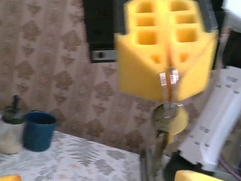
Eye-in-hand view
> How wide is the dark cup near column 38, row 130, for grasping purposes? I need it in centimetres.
8.0 cm
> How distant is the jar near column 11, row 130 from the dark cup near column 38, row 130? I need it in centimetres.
7.0 cm
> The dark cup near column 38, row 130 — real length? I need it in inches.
4.5 in
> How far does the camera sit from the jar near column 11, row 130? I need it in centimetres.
58.3 cm
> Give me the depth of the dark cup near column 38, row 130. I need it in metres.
0.615 m
